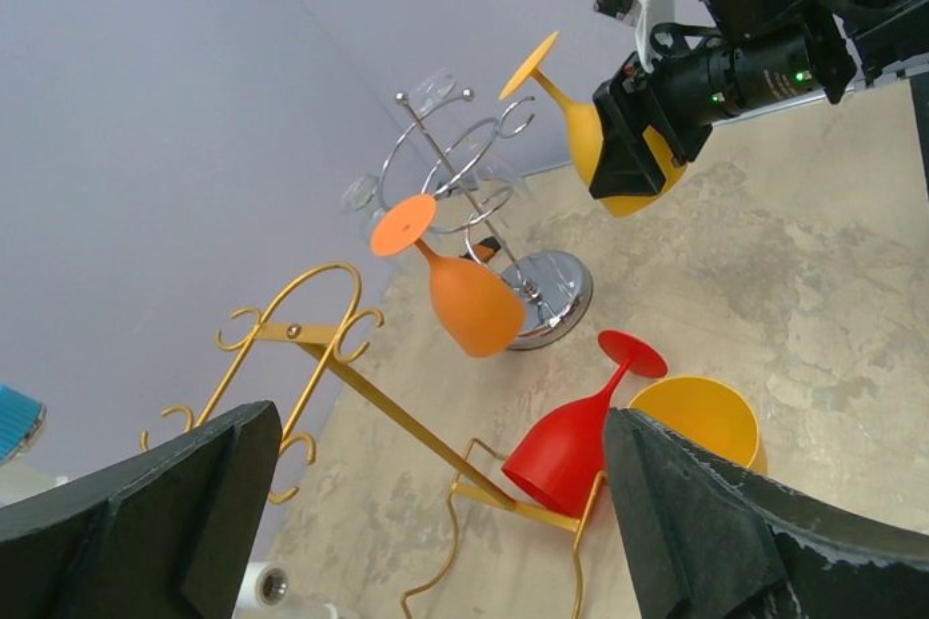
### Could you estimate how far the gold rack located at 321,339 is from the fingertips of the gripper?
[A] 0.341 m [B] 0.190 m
[B] 0.190 m

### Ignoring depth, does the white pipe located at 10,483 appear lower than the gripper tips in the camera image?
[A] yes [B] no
[A] yes

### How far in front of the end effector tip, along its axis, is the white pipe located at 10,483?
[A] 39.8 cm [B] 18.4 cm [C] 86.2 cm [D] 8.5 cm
[D] 8.5 cm

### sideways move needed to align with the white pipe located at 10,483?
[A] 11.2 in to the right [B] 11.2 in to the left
[B] 11.2 in to the left

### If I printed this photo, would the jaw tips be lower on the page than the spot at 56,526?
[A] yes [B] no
[B] no

